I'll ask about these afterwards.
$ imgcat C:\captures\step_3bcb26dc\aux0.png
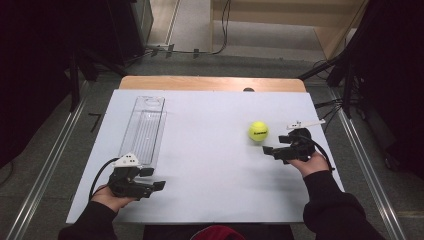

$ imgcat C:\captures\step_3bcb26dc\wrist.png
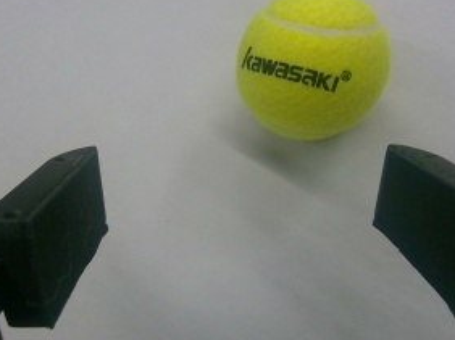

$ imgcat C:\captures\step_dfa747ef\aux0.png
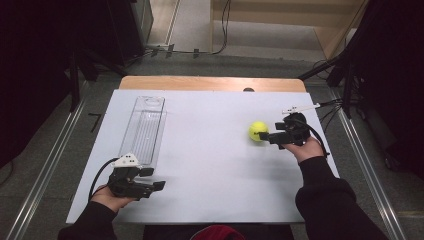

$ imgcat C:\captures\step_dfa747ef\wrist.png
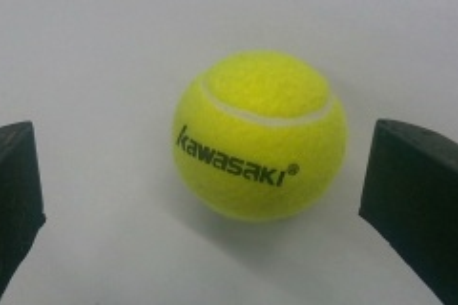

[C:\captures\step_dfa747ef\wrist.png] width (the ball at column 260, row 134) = 6.2 cm
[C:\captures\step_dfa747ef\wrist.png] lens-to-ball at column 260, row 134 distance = 13.4 cm
